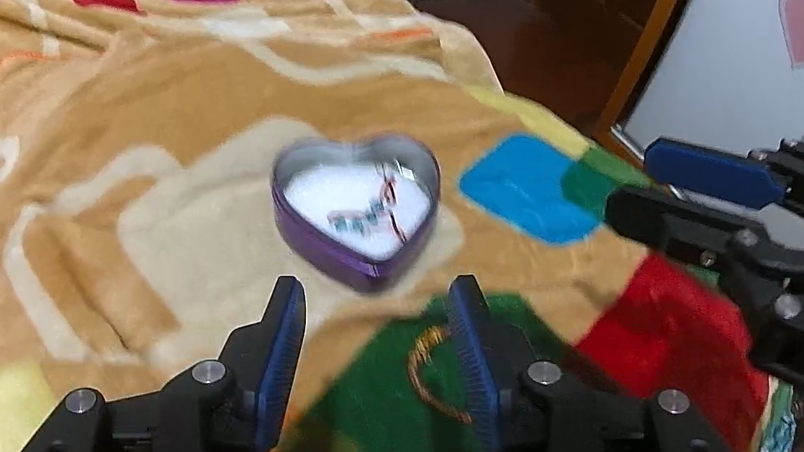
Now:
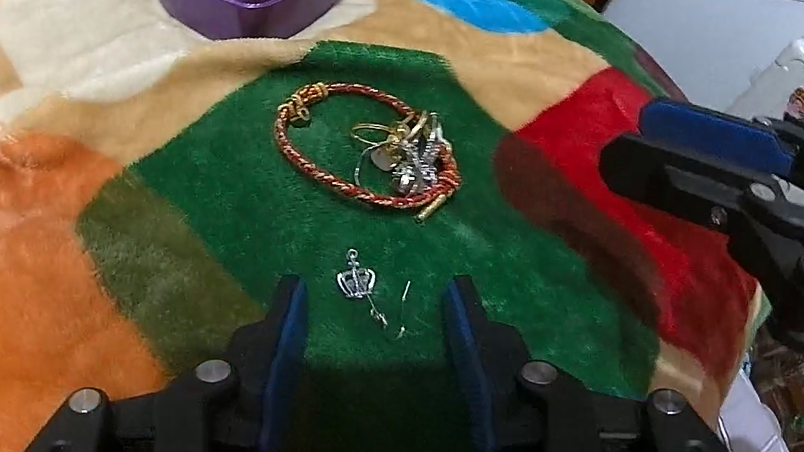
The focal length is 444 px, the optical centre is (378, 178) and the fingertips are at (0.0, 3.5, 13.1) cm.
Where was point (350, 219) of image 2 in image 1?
[470, 434]
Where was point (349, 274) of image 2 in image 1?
out of view
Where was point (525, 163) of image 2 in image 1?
[583, 371]
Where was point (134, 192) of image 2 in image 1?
[317, 429]
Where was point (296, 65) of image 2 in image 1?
[417, 319]
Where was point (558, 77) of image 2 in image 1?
[608, 285]
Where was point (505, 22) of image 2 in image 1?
[566, 229]
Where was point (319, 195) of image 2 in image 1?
[447, 420]
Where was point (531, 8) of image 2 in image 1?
[586, 205]
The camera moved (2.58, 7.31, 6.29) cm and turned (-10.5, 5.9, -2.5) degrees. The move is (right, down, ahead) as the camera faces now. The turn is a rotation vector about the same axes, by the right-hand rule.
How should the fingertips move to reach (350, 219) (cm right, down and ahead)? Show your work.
Match in image 1: (470, 434)
Lens distortion: too large to triangulate
Depth by eye ≈ 13.5 cm
Right of the camera = (x - centre x) * depth / focal length = (350 - 378) * 13.5 / 444 = -0.9 cm
Down from the camera = (y - centre y) * depth / focal length = (219 - 178) * 13.5 / 444 = 1.2 cm
From the fingertips = (right, down, depth) - fingertips = (-0.9, 1.2, 13.5) - (0.0, 3.5, 13.1) = (-0.9, -2.3, 0.4) cm
Between the fingers? no
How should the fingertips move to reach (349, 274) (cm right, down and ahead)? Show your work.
Match in image 1: out of view, so can't triangulate
Depth by eye ≈ 12.4 cm
Right of the camera = (x - centre x) * depth / focal length = (349 - 378) * 12.4 / 444 = -0.8 cm
Down from the camera = (y - centre y) * depth / focal length = (274 - 178) * 12.4 / 444 = 2.7 cm
From the fingertips = (right, down, depth) - fingertips = (-0.8, 2.7, 12.4) - (0.0, 3.5, 13.1) = (-0.8, -0.8, -0.7) cm
Between the fingers? yes
